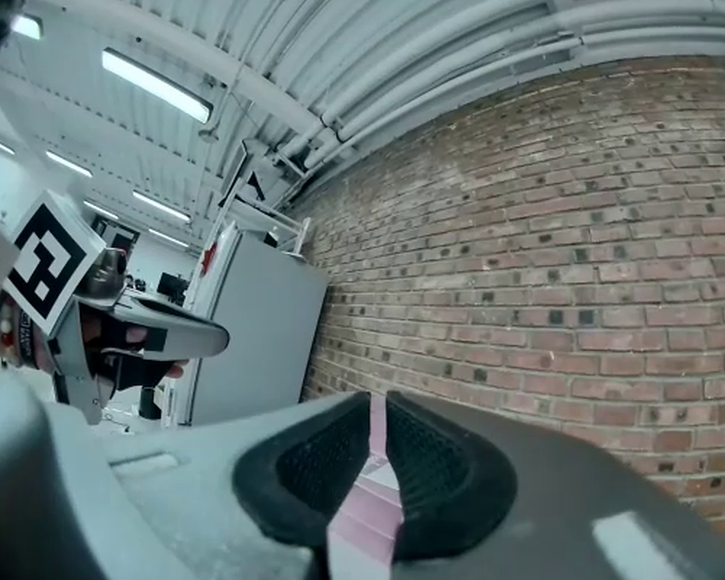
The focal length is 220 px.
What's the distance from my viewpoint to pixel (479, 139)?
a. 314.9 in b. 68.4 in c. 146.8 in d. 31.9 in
d.
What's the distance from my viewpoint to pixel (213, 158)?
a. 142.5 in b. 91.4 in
b.
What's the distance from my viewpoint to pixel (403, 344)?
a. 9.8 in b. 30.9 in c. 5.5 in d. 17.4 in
b.
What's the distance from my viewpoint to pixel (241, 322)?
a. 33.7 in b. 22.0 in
a.
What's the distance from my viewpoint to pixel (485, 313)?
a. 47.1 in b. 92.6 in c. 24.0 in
c.
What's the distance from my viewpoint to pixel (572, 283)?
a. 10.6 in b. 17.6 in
b.
